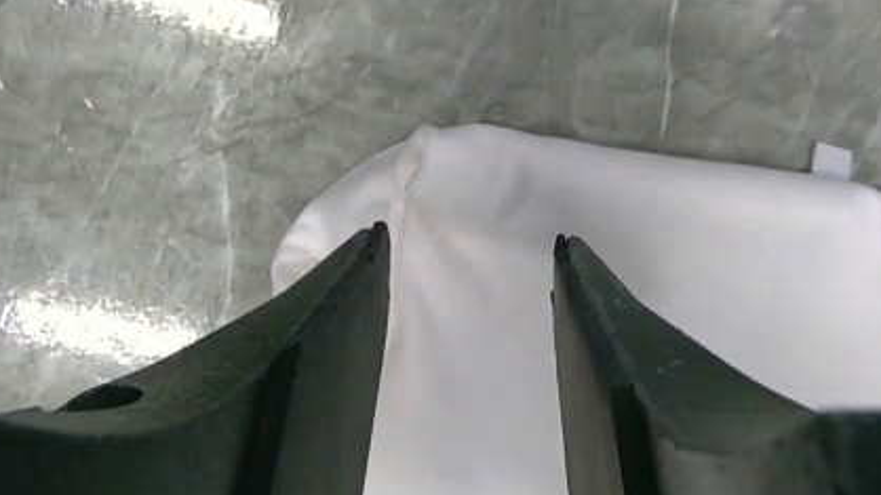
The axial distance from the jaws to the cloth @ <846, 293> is 4 centimetres.
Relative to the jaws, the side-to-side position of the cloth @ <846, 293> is 11 centimetres right.
